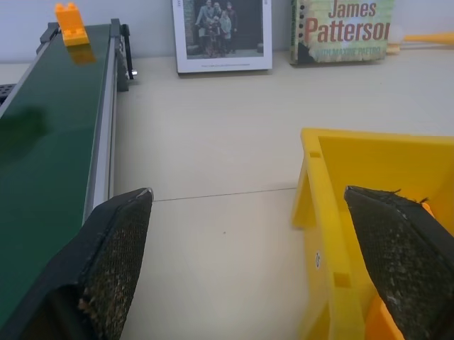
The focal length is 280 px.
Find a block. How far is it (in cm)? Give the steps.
Pixel: (68, 15)
Endpoints: (60, 27), (82, 21)
Size in the image = √((82 − 60)² + (27 − 21)²) = 23 px
Real size ≈ 3.2 cm
Depth = focal length × real size / size in the image = 280 × 3.2 / 23 = 39.0 cm
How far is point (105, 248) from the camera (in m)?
0.063
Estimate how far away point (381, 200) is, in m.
0.080
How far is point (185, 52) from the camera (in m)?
0.476
